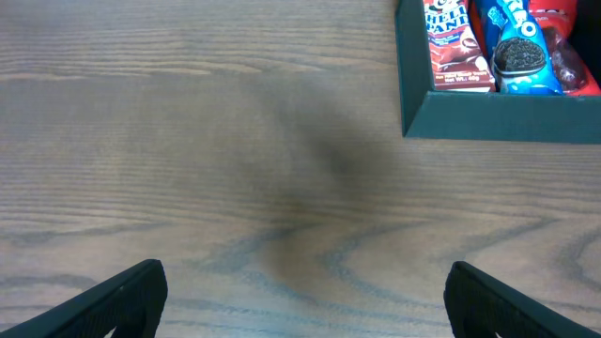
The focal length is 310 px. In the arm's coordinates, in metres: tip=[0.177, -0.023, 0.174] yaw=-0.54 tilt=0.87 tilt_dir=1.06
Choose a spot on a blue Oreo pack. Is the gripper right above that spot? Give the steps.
Blue Oreo pack: pixel (514, 38)
Where the gripper would land: (309, 293)
Gap right in the picture ≈ 0.185 m
Gap up in the picture ≈ 0.209 m
Picture right, in the arm's axes = (cos(yaw), sin(yaw)) = (cos(-0.54), sin(-0.54)) = (0.858, -0.514)
Picture up, in the arm's axes = (-sin(yaw), cos(yaw)) = (0.514, 0.858)
Move = gap right × picture right + gap up × picture up = 0.185 × (0.858, -0.514) + 0.209 × (0.514, 0.858) = (0.266, 0.084) m
Target = tip + move = (0.177, -0.023) + (0.266, 0.084) = (0.443, 0.061) m
Distance to move = √(0.266² + 0.084²) = 0.279 m
Lined up (within 0.02 m)? 0.279 ≥ 0.02, so no
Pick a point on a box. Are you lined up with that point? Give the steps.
Box: pixel (457, 115)
Where the gripper would land: (309, 293)
Gap right in the picture ≈ 0.138 m
Gap up in the picture ≈ 0.151 m
Picture right, in the arm's axes = (cos(yaw), sin(yaw)) = (cos(-0.54), sin(-0.54)) = (0.858, -0.514)
Picture up, in the arm's axes = (-sin(yaw), cos(yaw)) = (0.514, 0.858)
Move = gap right × picture right + gap up × picture up = 0.138 × (0.858, -0.514) + 0.151 × (0.514, 0.858) = (0.196, 0.059) m
Target = tip + move = (0.177, -0.023) + (0.196, 0.059) = (0.373, 0.036) m
Distance to move = √(0.196² + 0.059²) = 0.205 m
Lined up (within 0.02 m)? 0.205 ≥ 0.02, so no
